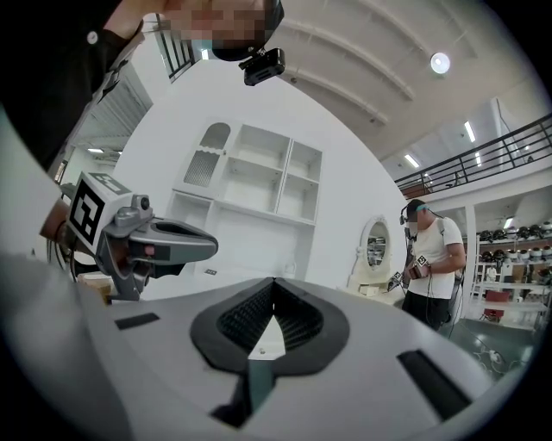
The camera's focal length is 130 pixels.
Which has more distance from the camera: pixel column 334, row 118 or pixel column 302, row 139? Answer in a sentence.
It's pixel column 334, row 118.
Looking at this photo, what's the depth of pixel column 260, row 154? Tell me briefly.
Looks like 112.0 cm.
What's the z-distance of pixel column 213, row 216 from the camera? Tell me briefly.
81.8 cm.
